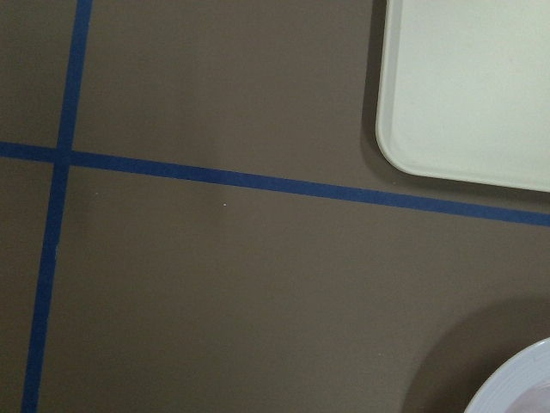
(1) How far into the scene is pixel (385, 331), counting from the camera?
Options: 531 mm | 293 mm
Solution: 293 mm
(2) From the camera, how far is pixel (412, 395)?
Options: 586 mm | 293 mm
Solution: 293 mm
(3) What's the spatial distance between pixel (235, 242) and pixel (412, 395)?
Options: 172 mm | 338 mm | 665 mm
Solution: 172 mm
